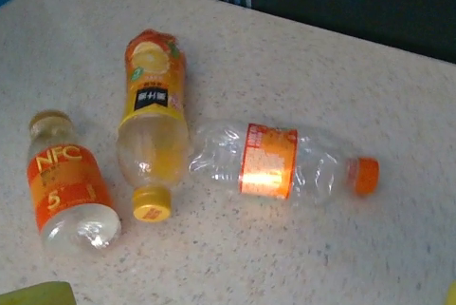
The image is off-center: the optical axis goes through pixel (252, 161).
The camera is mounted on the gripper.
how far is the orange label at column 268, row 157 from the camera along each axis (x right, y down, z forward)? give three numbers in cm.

(1.2, -0.3, 28.8)

